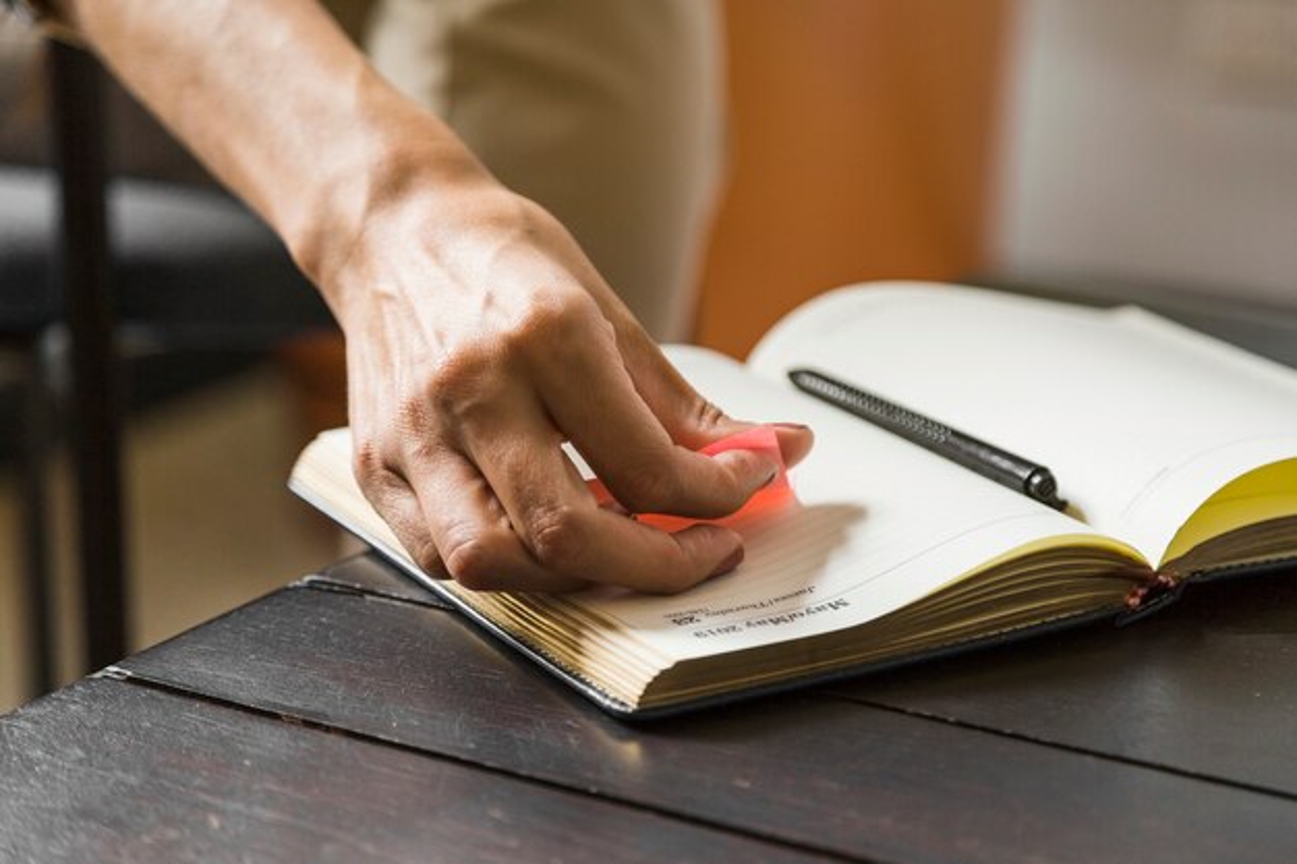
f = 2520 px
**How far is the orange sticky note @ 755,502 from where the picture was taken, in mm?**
887 mm.

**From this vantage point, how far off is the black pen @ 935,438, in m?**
0.943 m.

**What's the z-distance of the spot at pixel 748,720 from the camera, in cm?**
78.1 cm.

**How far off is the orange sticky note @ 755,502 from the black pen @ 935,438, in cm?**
9.3 cm.

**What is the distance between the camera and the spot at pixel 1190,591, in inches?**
35.2 in.

